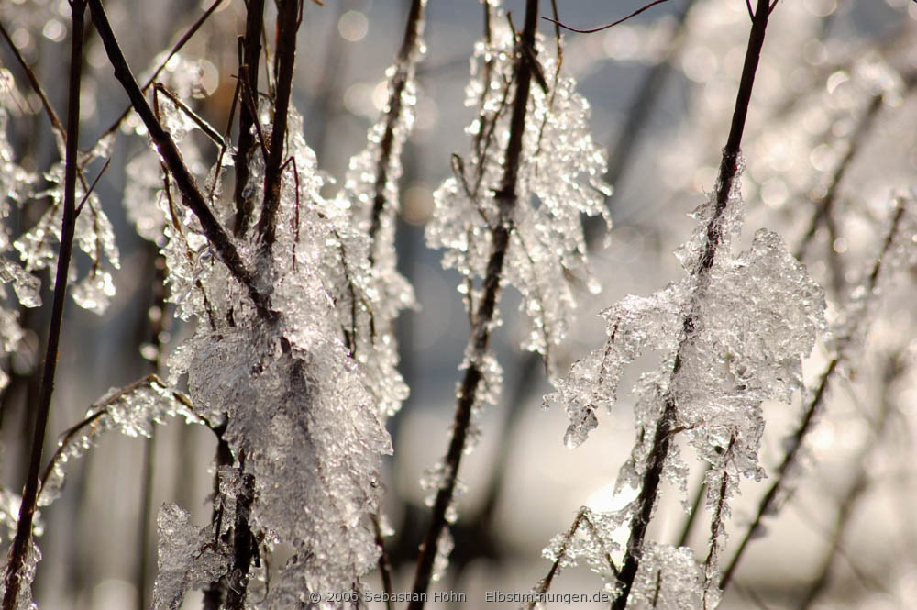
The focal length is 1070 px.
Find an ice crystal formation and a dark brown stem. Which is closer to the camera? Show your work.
Ice crystal formation: pixel (703, 362), depth ≈ 34.8 cm
Dark brown stem: pixel (811, 410), depth ≈ 43.2 cm
Comparison: 34.8 < 43.2
Answer: ice crystal formation
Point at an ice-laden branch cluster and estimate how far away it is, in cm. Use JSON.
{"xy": [289, 355], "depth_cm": 33.8}
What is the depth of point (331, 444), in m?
0.340
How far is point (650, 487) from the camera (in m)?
0.354
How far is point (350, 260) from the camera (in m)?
0.387
